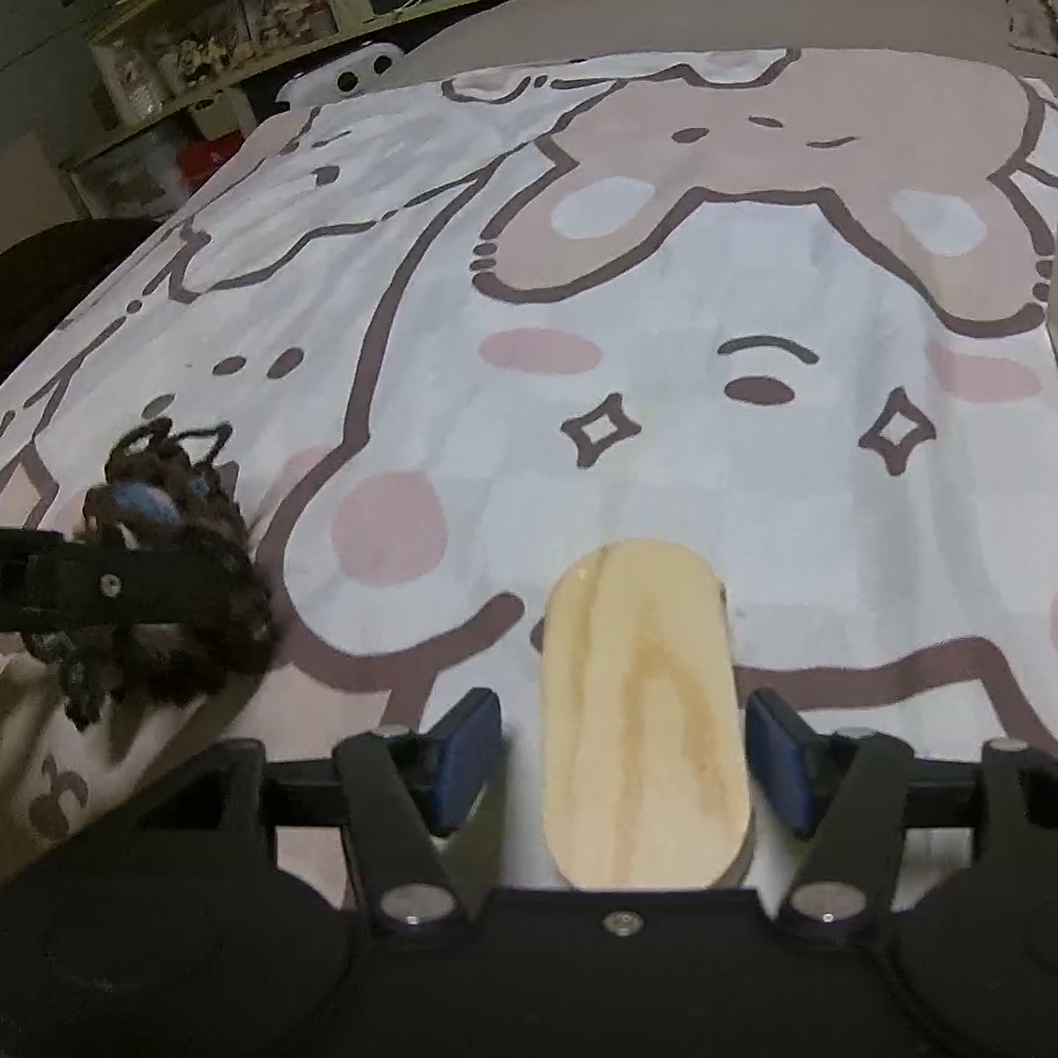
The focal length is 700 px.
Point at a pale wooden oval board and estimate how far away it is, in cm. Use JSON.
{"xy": [648, 782], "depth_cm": 12.0}
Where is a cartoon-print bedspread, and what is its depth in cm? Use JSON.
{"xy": [731, 307], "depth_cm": 26.4}
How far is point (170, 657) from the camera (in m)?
0.173
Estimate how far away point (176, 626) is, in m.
0.167
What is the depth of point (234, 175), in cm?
49.3
